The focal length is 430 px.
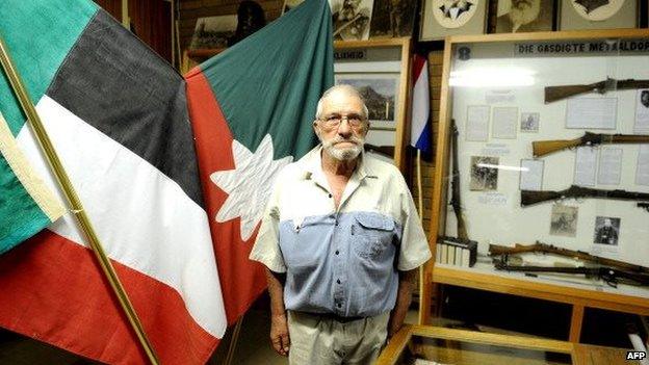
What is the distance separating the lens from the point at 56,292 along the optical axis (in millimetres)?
1297

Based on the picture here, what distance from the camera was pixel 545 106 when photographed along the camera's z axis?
256 centimetres

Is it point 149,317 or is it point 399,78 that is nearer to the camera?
point 149,317

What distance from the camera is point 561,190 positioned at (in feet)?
8.27

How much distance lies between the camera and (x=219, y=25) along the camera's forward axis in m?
3.97

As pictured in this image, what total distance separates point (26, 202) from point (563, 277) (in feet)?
8.52

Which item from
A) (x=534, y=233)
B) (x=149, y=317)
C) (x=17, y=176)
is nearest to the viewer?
(x=17, y=176)

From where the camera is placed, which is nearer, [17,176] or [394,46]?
[17,176]

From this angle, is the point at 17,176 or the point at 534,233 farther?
the point at 534,233

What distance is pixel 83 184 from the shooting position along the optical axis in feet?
4.45

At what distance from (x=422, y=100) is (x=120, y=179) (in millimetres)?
2172

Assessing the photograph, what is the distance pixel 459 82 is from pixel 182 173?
1.85 m

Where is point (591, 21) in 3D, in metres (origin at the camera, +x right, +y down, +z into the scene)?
(1.64, -0.99, 2.65)

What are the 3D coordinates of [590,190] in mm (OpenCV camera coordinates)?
(1517, 47, 2453)

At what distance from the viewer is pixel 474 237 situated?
8.91ft

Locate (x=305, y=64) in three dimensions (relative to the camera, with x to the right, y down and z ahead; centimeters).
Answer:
(-10, -60, 219)

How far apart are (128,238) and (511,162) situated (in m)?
2.17

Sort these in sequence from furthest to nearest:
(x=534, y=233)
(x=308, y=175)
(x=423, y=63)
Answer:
(x=423, y=63)
(x=534, y=233)
(x=308, y=175)

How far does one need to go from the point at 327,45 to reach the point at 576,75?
1460mm

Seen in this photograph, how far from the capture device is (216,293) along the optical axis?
170 centimetres

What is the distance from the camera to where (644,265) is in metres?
2.34

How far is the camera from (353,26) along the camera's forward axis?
10.8 ft

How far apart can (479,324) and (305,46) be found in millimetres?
2264
